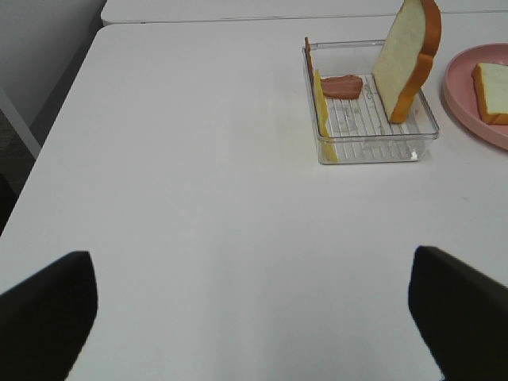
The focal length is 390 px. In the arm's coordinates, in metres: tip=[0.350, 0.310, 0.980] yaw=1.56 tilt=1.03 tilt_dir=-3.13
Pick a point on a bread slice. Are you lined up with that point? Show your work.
Bread slice: at (402, 67)
Where the gripper would land if lowered straight down: below the image
Offset right in the image: about 0.179 m
Offset up in the image: about 0.346 m
Image right, in the arm's axes = (cos(yaw), sin(yaw)) = (cos(1.56), sin(1.56)) = (0.011, 1.000)
Image up, in the arm's axes = (-sin(yaw), cos(yaw)) = (-1.000, 0.011)
Move = offset right * image right + offset up * image up = 0.179 * (0.011, 1.000) + 0.346 * (-1.000, 0.011) = (-0.344, 0.183) m
Target = tip + move = (0.350, 0.310) + (-0.344, 0.183) = (0.006, 0.493) m
Length of the move = sqrt((-0.344)^2 + 0.183^2) = 0.390 m
Lined up (within 0.02 m)? 0.390 >= 0.02, so no
